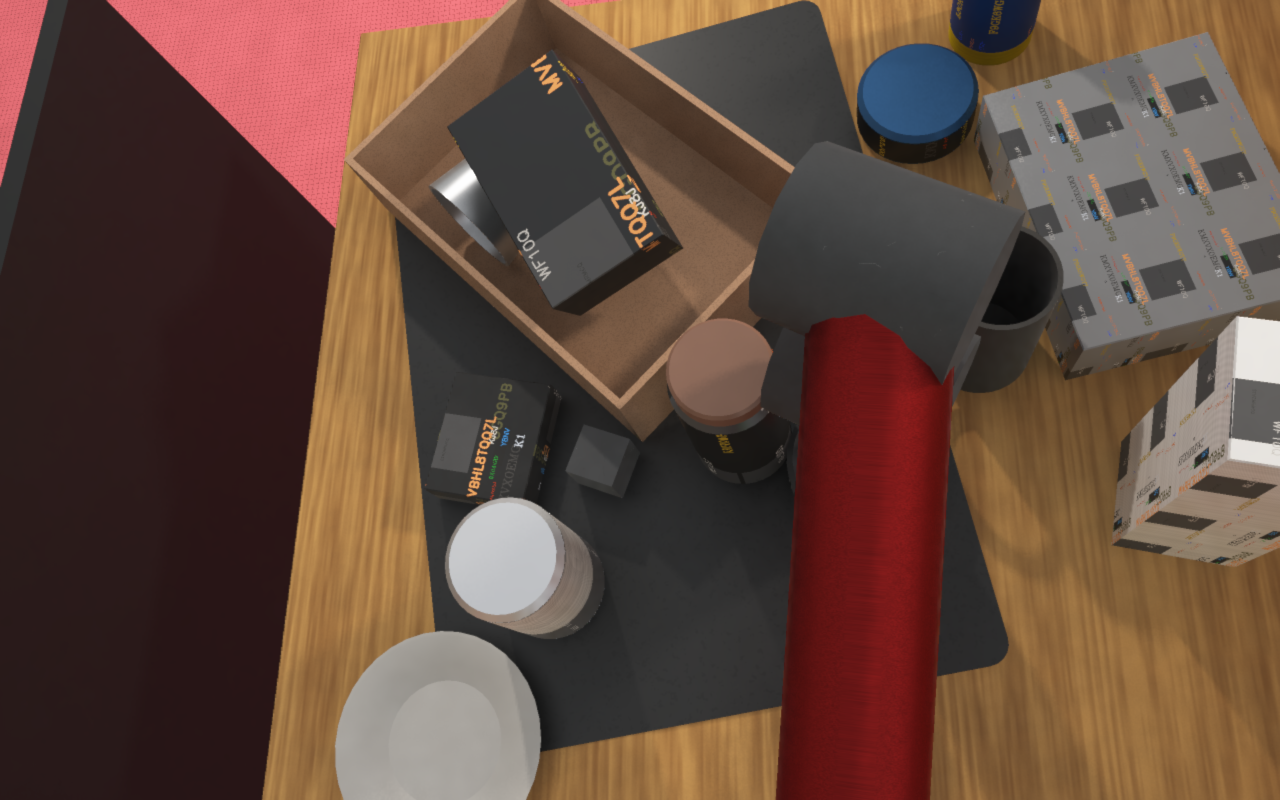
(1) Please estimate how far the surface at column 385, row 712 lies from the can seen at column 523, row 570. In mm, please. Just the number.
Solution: 180
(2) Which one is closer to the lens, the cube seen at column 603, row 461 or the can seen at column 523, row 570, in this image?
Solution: can
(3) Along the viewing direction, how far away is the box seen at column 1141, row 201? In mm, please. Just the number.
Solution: 629
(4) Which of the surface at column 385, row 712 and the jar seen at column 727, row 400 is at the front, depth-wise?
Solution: jar seen at column 727, row 400
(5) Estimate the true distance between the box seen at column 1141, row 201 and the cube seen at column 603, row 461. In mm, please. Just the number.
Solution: 385
